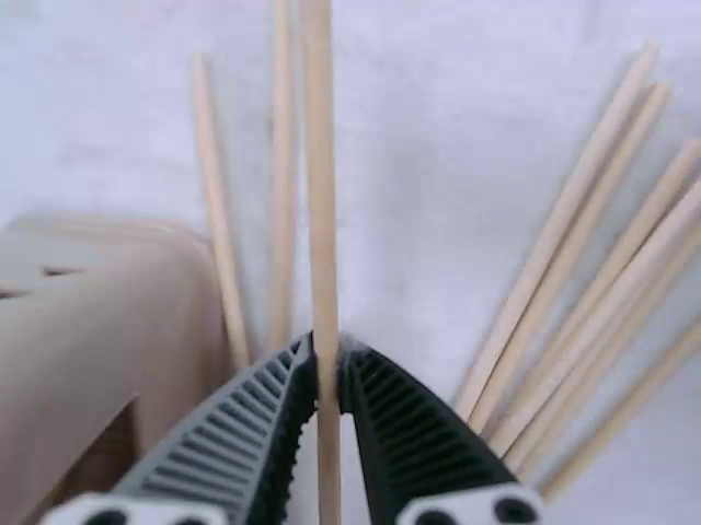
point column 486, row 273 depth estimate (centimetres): 16.1
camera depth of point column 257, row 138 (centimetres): 15.2
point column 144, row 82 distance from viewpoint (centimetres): 14.8
